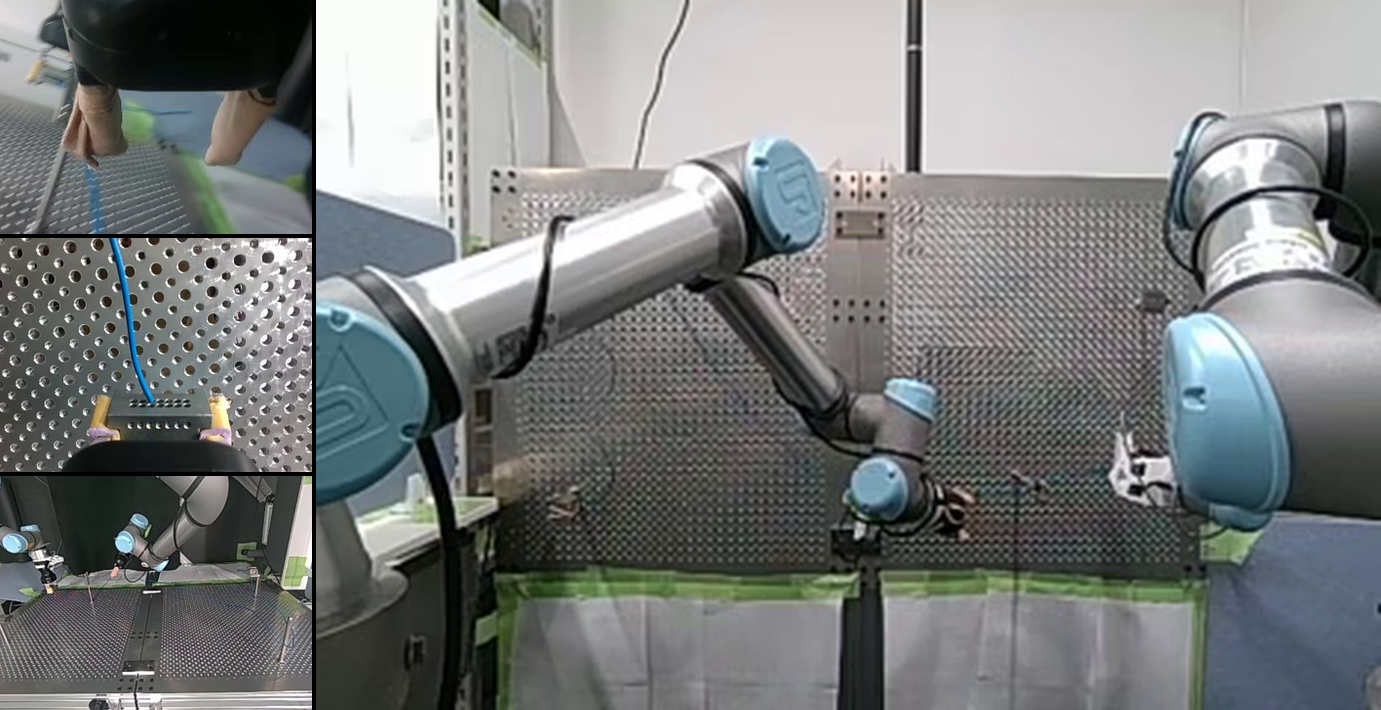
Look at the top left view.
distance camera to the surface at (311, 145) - 1089 mm.
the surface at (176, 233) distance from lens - 416 mm.
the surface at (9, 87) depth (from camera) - 1072 mm.
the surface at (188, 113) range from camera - 1008 mm.
